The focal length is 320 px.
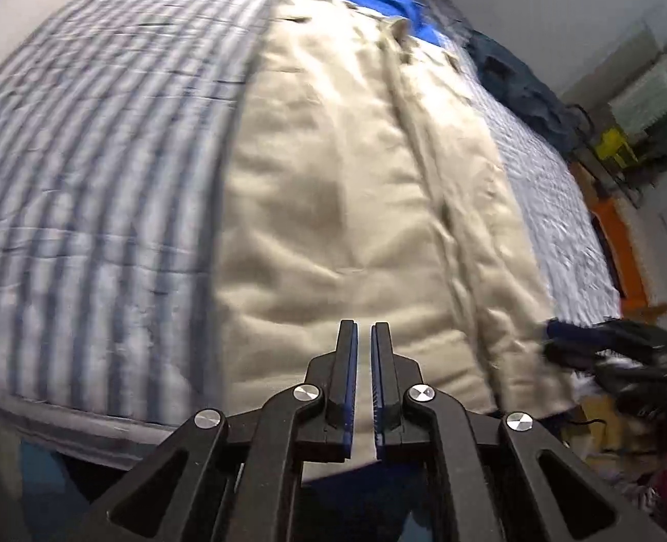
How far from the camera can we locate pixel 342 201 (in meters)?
0.200

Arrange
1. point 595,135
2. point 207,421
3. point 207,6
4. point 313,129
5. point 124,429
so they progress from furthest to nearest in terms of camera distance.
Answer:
point 595,135, point 207,6, point 313,129, point 124,429, point 207,421

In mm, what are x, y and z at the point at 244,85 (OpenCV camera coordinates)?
(-79, -157, 231)

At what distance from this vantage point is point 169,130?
0.633ft

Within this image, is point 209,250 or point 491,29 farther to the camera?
point 491,29

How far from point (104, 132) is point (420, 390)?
246 mm

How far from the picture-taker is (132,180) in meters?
0.170

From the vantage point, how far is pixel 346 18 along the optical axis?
30.8 centimetres

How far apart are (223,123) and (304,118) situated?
6.6 centimetres

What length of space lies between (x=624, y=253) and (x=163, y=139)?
1958 millimetres

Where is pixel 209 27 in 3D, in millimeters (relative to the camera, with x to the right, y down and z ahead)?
(-139, -252, 243)

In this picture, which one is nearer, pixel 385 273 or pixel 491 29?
pixel 385 273

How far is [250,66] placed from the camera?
243 mm

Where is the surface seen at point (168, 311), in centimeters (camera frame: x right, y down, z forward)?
(-9.1, 2.3, 15.7)

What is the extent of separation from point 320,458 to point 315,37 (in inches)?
13.12

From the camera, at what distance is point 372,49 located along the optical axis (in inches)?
11.65

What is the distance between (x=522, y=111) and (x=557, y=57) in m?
1.783

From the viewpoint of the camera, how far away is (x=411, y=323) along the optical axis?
0.176 metres

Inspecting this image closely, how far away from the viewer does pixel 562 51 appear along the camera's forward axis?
1.315 metres

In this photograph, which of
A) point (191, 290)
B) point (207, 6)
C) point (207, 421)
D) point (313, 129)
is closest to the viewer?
point (207, 421)

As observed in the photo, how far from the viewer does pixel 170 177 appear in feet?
0.601

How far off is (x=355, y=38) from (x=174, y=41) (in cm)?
20.4

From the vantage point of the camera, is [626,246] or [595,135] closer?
[626,246]
